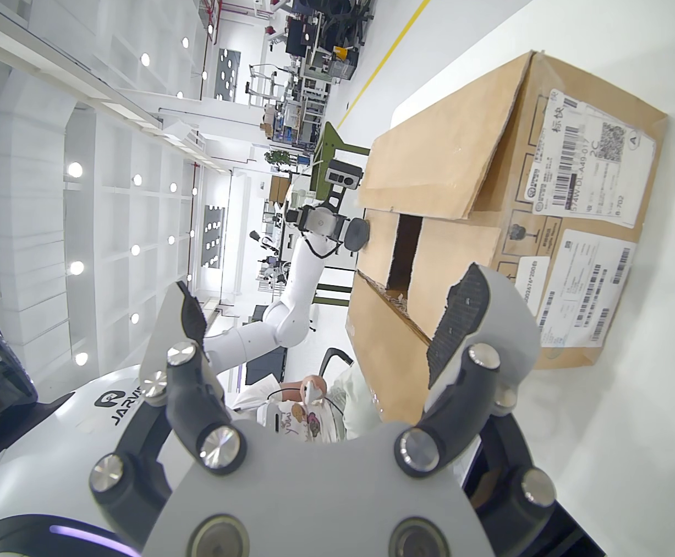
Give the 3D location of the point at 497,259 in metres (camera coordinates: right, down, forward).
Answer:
(0.117, -0.014, 0.194)

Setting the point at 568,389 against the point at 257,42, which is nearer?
the point at 568,389

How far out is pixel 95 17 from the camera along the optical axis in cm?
319.1

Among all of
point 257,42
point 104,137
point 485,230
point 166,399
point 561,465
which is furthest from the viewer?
point 257,42

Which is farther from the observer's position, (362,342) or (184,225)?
(184,225)

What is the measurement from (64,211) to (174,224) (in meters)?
2.630

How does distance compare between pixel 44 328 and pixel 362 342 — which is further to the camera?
pixel 44 328

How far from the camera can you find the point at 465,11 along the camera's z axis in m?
1.447

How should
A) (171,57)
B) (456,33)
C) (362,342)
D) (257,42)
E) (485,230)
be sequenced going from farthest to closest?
(257,42)
(171,57)
(456,33)
(362,342)
(485,230)

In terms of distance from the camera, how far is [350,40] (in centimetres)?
353.8

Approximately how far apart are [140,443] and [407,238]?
0.354 metres

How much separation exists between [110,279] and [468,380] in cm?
628.8

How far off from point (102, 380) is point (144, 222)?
21.165 ft

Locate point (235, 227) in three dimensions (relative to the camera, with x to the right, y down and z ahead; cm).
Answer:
(-268.7, -130.9, 670.3)

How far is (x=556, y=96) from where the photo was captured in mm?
171

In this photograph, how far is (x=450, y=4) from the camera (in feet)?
5.203

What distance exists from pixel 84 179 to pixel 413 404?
5.928 meters

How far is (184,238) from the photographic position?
675.5cm

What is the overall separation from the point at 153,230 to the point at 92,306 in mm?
2115

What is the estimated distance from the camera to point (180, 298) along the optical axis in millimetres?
93

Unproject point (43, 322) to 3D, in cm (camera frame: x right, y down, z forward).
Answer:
(-445.1, 68.3, 358.4)

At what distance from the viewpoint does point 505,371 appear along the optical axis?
0.076 meters

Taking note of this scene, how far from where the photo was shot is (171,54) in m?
5.004
